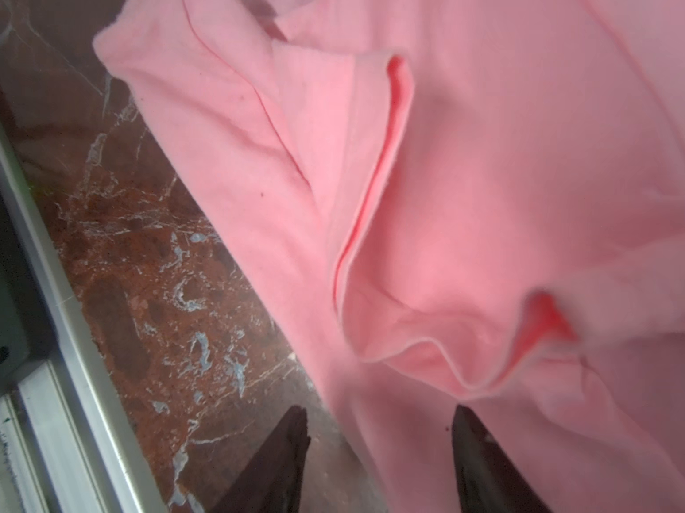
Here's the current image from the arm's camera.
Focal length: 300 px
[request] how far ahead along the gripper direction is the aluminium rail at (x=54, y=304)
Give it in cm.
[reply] 6.2 cm
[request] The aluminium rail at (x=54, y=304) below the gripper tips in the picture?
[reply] No
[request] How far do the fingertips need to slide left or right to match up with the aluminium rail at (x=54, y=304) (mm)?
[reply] Left: 160 mm
